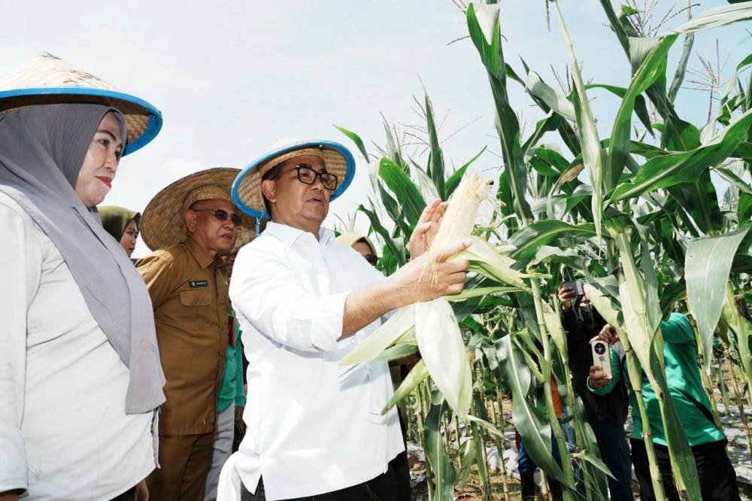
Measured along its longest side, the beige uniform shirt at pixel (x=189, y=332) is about 0.74 metres.
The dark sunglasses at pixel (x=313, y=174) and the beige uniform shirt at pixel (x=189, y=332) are 0.95 metres apart.
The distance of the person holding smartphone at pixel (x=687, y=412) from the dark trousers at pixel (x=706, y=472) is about 0.22 metres.
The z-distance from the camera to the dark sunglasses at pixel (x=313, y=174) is 1.59 metres.
